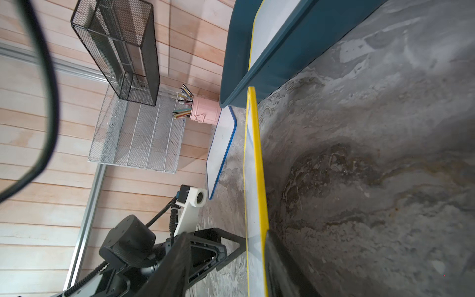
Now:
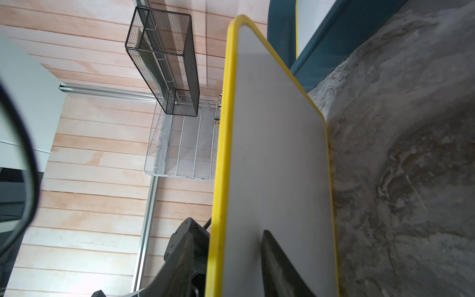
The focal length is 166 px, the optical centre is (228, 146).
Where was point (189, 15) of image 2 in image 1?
[151, 5]
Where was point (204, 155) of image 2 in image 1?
[159, 146]
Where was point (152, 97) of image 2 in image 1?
[104, 77]
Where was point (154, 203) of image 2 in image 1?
[99, 192]
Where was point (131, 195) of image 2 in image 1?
[70, 183]
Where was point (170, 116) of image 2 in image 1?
[124, 102]
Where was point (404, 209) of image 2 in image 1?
[293, 209]
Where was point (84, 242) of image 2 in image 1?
[2, 235]
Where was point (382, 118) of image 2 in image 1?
[291, 142]
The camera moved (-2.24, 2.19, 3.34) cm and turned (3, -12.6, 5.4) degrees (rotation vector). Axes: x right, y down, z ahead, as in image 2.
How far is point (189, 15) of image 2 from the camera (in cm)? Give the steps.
In image 1: (151, 5)
Lens distortion: small, but non-square pixels can throw off triangulation
Estimated depth: about 41.8 cm
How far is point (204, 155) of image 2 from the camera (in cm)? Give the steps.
In image 1: (159, 146)
Lens distortion: small
With the camera's turn undone = (159, 146) rotated by (-3, 12.6, -5.4) degrees = (199, 159)
Shift in x = 199 - 204 = -5 px, too small to triangulate
Estimated depth: about 69.6 cm
